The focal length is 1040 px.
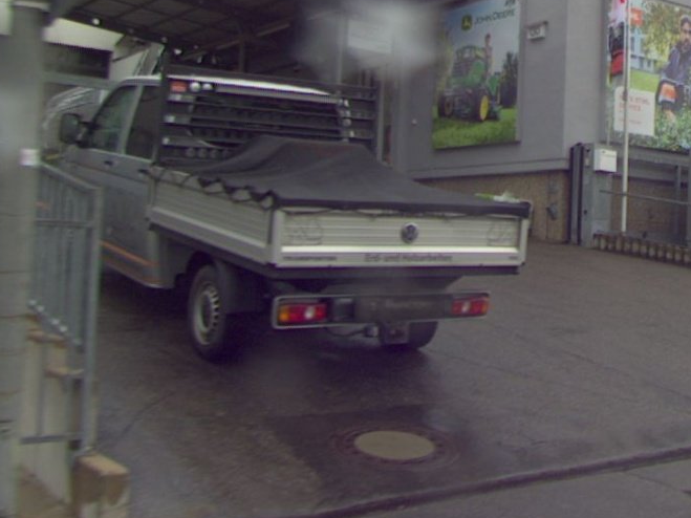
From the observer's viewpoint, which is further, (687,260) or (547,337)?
(687,260)

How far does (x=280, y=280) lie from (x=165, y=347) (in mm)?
985

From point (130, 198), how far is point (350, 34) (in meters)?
12.0

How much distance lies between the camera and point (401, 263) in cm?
696

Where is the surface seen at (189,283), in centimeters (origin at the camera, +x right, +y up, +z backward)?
(-110, -16, -788)

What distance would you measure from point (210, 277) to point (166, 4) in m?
18.6

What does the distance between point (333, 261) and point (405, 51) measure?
14436 mm

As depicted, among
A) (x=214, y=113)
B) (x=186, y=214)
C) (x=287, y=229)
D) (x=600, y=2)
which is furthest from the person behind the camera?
(x=600, y=2)

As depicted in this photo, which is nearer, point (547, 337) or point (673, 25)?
point (547, 337)

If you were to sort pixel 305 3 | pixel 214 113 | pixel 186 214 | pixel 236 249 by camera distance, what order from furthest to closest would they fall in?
pixel 305 3 → pixel 214 113 → pixel 186 214 → pixel 236 249

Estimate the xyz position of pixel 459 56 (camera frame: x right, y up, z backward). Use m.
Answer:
(2.10, 3.60, -18.92)

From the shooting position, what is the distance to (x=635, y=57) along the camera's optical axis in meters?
17.2

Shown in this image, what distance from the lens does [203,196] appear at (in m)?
7.48

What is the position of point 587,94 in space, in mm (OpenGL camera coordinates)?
(4026, 2610, -16841)

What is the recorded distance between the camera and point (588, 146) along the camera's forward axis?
16.4 meters

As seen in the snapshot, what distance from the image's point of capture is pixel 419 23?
2037 centimetres

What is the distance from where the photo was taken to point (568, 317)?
32.4 feet

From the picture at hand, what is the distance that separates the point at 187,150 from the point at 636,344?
408 centimetres

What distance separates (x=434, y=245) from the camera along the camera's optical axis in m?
7.06

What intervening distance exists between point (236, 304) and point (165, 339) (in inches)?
40.2

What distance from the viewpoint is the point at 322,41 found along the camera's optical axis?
23.7 m

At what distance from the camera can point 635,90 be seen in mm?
17237

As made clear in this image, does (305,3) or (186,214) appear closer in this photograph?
(186,214)
